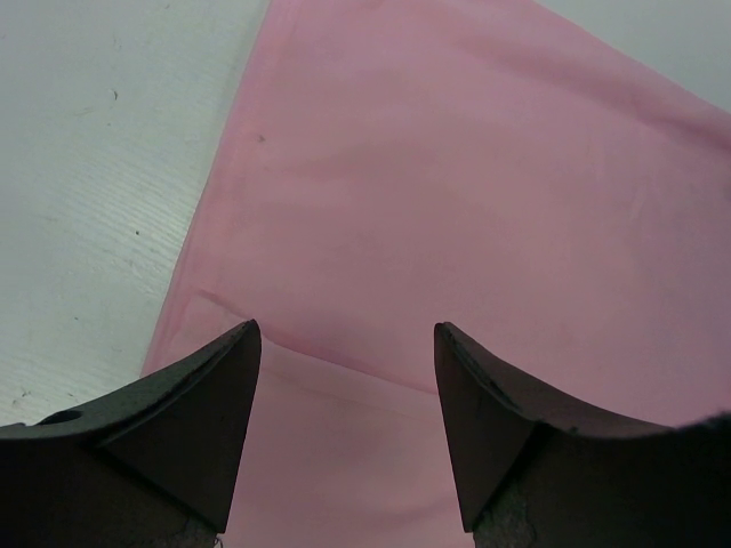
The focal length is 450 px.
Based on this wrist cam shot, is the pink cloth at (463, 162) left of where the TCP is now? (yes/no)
No.
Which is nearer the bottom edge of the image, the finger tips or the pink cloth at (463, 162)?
The finger tips.
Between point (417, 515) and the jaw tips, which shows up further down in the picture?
Point (417, 515).
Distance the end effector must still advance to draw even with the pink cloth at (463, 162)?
142 millimetres.
